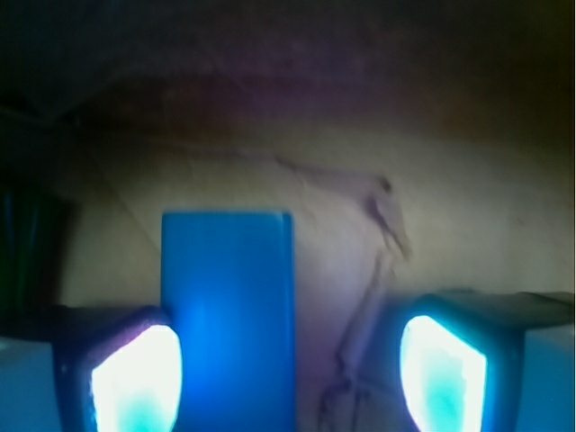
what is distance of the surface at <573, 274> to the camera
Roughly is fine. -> Roughly 3 inches from the viewpoint.
